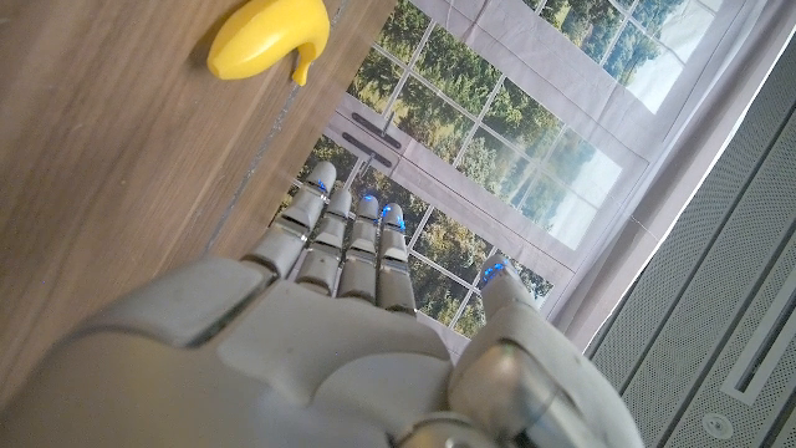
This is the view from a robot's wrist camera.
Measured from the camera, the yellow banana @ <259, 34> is 19.1 cm away.
